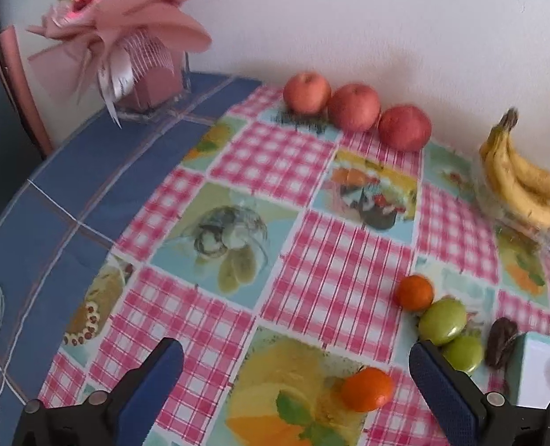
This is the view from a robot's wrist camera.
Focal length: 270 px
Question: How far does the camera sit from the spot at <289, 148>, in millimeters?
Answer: 337

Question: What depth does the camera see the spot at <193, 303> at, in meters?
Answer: 0.223

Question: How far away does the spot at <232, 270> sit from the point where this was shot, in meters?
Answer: 0.243

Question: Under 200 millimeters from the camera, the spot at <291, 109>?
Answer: no

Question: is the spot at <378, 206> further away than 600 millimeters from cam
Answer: no

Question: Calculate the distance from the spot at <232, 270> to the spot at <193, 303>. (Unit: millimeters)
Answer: 47

